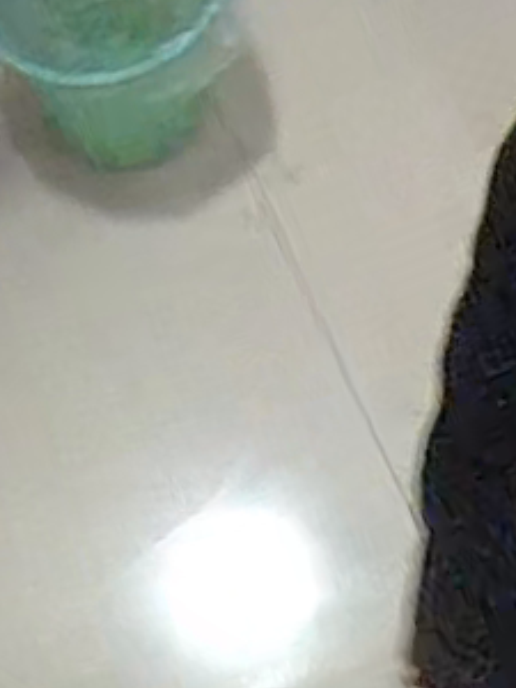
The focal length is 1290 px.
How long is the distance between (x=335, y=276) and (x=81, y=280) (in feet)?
0.857

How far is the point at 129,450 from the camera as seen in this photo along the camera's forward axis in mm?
1329

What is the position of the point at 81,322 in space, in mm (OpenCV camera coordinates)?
(-180, -22, 1320)

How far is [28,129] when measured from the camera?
4.200 feet

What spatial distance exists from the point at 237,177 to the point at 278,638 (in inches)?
18.84

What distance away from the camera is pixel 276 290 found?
52.32 inches

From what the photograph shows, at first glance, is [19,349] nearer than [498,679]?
No

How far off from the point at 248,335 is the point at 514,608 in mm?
917

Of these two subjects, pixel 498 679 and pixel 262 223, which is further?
pixel 262 223

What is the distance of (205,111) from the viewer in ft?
4.088

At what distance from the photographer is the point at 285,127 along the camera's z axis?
49.52 inches

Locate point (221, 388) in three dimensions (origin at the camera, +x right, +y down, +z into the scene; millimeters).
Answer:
(-38, 47, 1345)

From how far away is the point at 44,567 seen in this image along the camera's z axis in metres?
1.274

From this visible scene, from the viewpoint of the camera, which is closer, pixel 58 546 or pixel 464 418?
pixel 464 418

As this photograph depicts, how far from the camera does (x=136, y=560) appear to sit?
1300mm

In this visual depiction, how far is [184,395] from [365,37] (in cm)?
41.0

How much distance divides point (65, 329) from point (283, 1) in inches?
15.45

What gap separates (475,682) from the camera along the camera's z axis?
438mm

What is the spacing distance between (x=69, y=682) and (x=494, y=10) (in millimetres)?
812

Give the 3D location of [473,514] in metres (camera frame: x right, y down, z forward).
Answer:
(0.071, 0.056, 0.424)

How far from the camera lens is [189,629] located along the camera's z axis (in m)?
1.269
